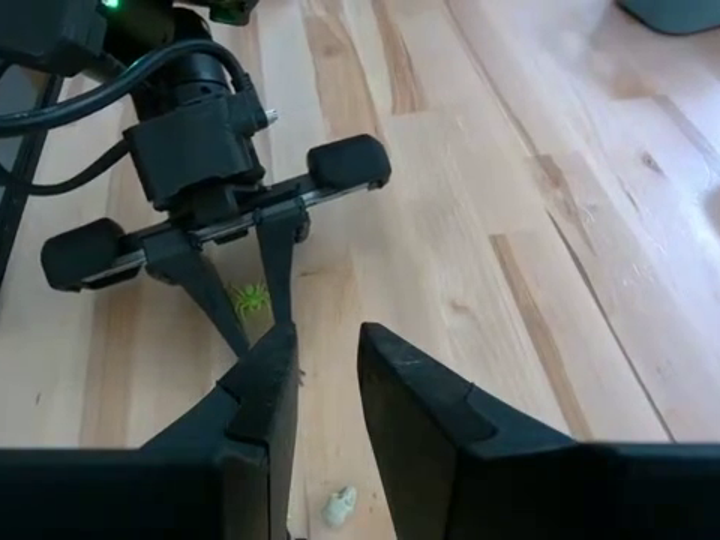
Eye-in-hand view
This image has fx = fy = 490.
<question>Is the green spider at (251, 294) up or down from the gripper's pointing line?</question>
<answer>Down</answer>
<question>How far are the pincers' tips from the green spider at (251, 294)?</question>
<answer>About 7.5 in</answer>
